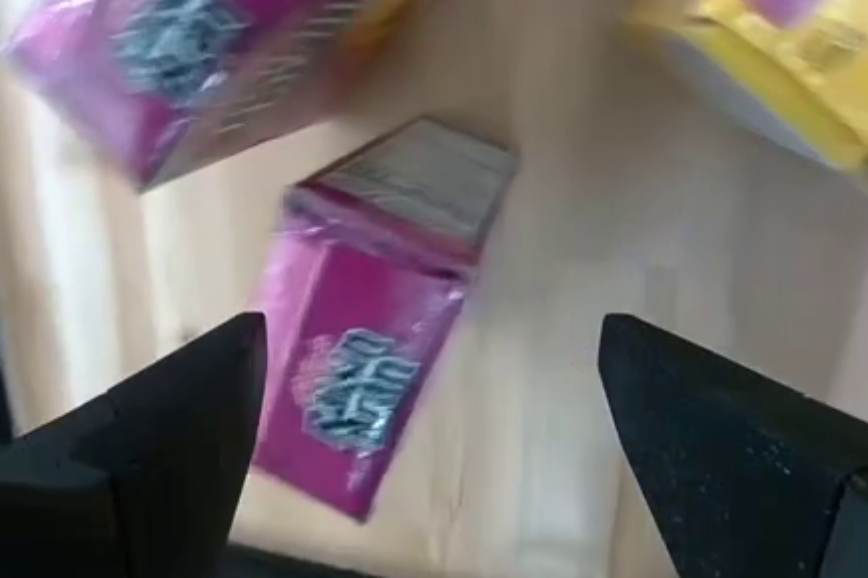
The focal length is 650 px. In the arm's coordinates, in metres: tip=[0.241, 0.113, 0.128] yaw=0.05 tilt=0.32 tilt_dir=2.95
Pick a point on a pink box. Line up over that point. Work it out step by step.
Pink box: pixel (390, 216)
Where the gripper would land: (467, 300)
Gap right in the image: about -0.019 m
Gap up in the image: about 0.014 m
Image right, in the arm's axes = (cos(yaw), sin(yaw)) = (cos(0.05), sin(0.05)) = (0.999, 0.050)
Image up, in the arm's axes = (-sin(yaw), cos(yaw)) = (-0.050, 0.999)
Move = gap right * image right + gap up * image up = -0.019 * (0.999, 0.050) + 0.014 * (-0.050, 0.999) = (-0.020, 0.013) m
New position = tip + move = (0.241, 0.113) + (-0.020, 0.013) = (0.221, 0.126) m
Length of the move = sqrt((-0.020)^2 + 0.013^2) = 0.024 m
Already lined up (within 0.02 m)? 0.024 >= 0.02, so no
